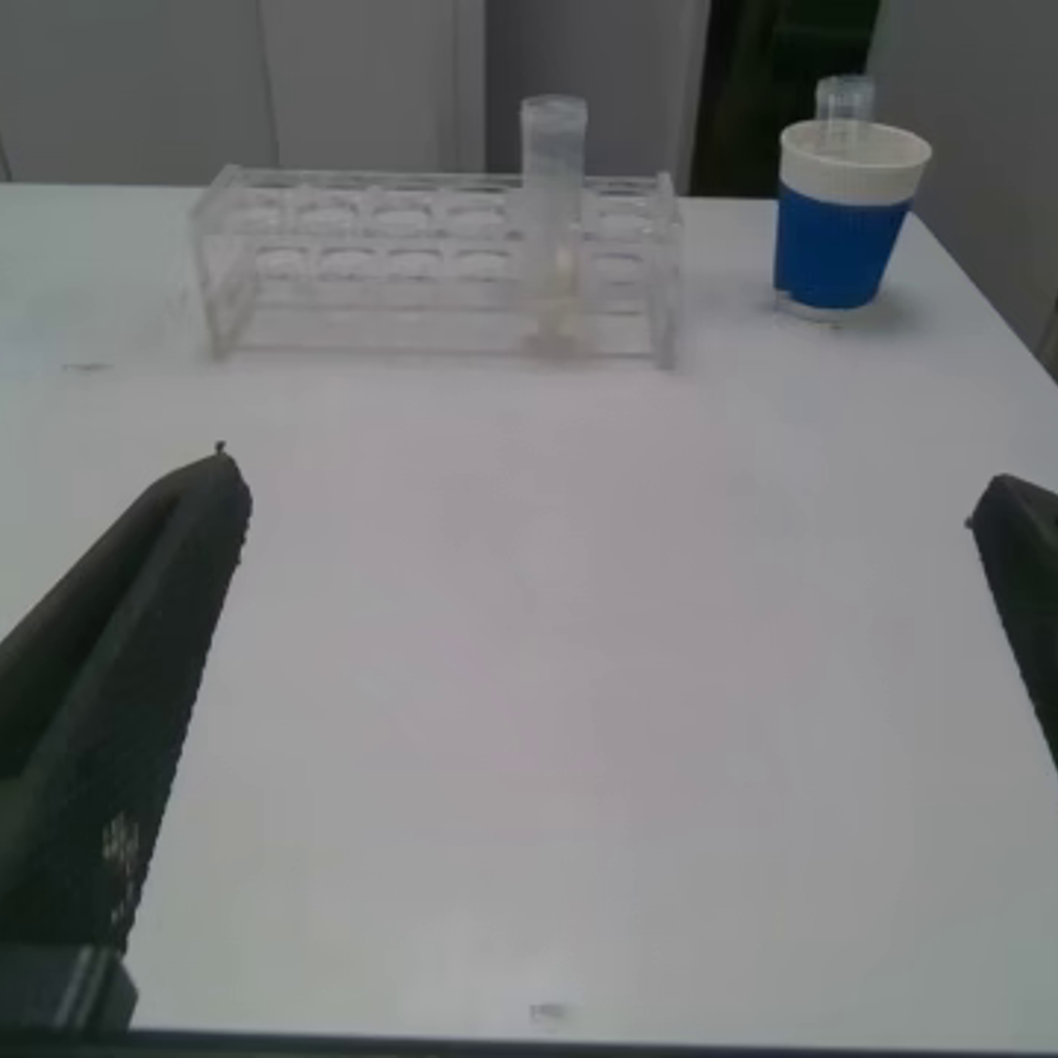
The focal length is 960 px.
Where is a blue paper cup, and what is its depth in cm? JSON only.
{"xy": [847, 189], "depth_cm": 48.7}
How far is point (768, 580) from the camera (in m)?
0.37
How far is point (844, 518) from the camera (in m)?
0.40
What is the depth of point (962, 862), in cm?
27.5
